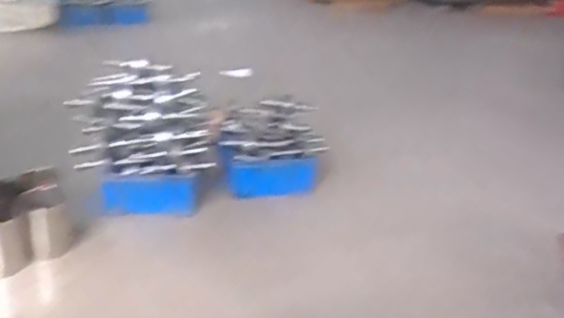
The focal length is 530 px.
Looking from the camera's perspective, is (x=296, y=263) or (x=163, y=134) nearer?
(x=163, y=134)

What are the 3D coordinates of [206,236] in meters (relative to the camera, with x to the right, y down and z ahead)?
(-0.273, 0.281, 1.936)

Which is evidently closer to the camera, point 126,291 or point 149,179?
point 126,291

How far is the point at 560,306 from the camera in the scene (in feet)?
4.560

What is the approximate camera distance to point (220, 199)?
1855 mm

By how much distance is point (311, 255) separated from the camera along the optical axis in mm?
2005

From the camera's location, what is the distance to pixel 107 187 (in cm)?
163.5

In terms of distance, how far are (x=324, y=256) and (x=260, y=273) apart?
0.291 m

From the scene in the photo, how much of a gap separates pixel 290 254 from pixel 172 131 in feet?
2.356

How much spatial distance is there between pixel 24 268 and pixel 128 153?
427 millimetres

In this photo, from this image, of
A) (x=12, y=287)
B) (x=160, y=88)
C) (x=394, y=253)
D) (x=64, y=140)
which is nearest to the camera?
(x=12, y=287)

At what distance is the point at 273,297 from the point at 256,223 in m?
0.396

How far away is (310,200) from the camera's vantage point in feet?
6.136

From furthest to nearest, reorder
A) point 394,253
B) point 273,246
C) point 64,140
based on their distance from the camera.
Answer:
point 64,140
point 273,246
point 394,253

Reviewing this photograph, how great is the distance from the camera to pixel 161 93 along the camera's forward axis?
5.099ft

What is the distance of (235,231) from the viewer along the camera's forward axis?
195.3 cm

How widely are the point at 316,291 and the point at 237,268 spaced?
0.322 meters

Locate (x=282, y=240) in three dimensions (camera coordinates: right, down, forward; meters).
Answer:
(0.001, 0.307, 2.009)

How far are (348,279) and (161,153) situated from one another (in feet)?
2.762

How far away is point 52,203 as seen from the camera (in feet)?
4.773

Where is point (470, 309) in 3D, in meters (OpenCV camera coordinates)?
(0.539, 0.430, 1.520)

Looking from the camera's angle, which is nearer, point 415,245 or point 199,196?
point 415,245

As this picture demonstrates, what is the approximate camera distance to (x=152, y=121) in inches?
62.23
